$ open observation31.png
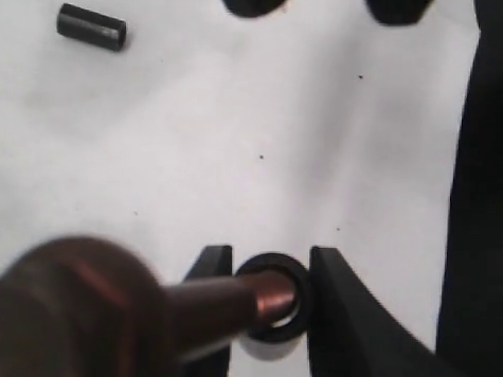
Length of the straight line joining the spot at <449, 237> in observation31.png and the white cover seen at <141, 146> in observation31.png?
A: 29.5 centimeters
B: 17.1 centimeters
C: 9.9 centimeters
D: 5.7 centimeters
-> B
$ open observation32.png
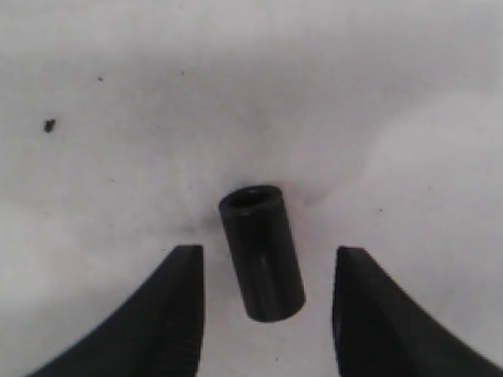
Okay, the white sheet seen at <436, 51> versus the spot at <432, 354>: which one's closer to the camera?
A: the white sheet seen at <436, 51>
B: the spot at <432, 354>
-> B
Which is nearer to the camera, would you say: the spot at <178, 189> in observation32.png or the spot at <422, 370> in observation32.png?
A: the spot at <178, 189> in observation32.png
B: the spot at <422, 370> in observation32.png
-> B
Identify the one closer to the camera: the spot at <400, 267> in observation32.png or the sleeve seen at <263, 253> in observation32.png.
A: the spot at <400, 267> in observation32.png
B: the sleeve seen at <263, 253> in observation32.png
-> B
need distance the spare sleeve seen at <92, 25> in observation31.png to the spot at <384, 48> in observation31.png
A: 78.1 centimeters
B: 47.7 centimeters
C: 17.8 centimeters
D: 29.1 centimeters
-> C
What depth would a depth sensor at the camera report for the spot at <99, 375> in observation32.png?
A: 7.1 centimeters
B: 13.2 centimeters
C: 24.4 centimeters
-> A
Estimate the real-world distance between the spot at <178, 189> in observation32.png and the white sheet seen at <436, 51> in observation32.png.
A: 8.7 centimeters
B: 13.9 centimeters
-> A
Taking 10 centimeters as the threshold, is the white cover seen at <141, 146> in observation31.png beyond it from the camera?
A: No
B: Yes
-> B
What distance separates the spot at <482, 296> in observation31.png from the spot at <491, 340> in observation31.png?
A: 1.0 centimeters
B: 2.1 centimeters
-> B
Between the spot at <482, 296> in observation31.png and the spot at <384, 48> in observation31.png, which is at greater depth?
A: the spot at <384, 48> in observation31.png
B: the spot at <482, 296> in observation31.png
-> A
